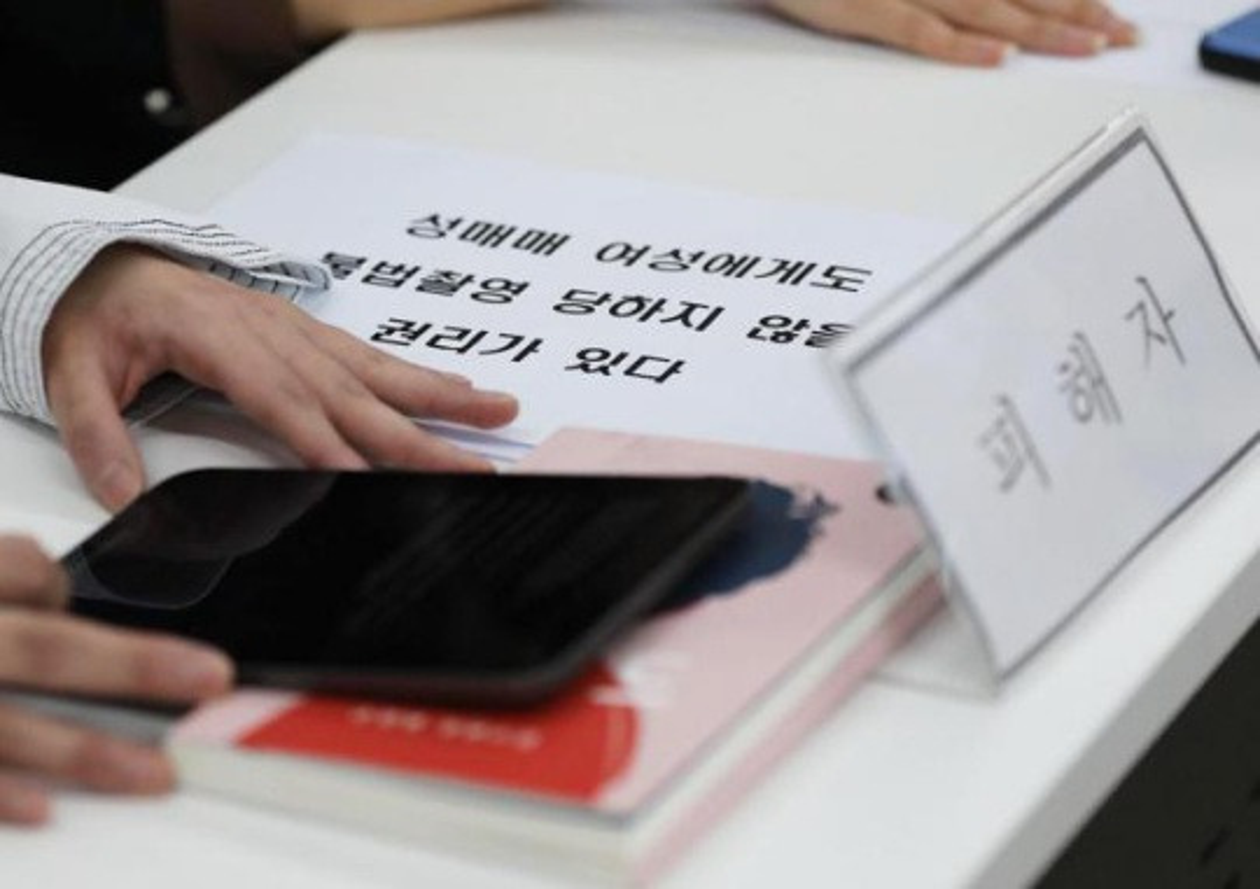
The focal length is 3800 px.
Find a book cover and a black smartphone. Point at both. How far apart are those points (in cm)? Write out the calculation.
Book cover: at (633, 703), depth ≈ 92.9 cm
Black smartphone: at (400, 572), depth ≈ 98.4 cm
Gap in the image plane ≈ 6.7 cm
Depth gap = 98.4 - 92.9 = 5.5 cm
Straight-line distance = sqrt(gap in the image plane^2 + depth gap^2) = sqrt(6.7^2 + 5.5^2) = 8.7 cm
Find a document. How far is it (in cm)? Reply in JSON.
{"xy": [586, 283], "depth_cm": 120.8}
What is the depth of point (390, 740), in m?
0.927
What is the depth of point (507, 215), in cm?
127.0
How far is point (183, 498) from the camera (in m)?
1.070
